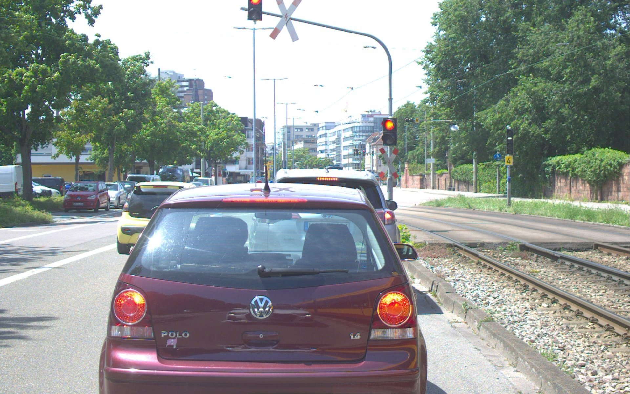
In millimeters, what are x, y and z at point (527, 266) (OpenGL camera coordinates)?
(3791, -1290, -19886)

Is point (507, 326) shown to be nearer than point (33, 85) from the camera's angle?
Yes

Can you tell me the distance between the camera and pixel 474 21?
7127 cm

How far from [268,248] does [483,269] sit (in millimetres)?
14590

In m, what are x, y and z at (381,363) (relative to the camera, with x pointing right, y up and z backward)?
(0.32, -0.79, -5.23)

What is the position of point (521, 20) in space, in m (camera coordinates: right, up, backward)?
(13.14, 10.79, -70.81)

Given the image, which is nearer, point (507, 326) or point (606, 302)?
point (507, 326)

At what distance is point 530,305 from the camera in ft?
45.4

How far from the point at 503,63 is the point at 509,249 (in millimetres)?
48461

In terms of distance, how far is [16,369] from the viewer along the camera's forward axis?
8.81 m

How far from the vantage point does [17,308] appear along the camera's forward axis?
12.9 meters

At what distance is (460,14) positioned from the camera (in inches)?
2808

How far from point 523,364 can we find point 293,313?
453 cm

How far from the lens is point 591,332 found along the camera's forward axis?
37.6ft

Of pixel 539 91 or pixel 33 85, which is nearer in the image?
pixel 33 85

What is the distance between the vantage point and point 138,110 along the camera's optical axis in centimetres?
7053

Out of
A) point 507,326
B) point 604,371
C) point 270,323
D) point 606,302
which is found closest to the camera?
point 270,323

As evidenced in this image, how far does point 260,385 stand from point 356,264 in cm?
83

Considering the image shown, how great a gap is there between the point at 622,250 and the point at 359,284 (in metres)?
18.8

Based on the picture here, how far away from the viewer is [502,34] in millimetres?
74786

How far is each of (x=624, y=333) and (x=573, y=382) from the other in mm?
3459

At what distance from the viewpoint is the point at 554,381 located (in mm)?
8106

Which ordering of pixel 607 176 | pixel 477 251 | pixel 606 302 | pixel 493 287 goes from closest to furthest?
pixel 606 302 < pixel 493 287 < pixel 477 251 < pixel 607 176
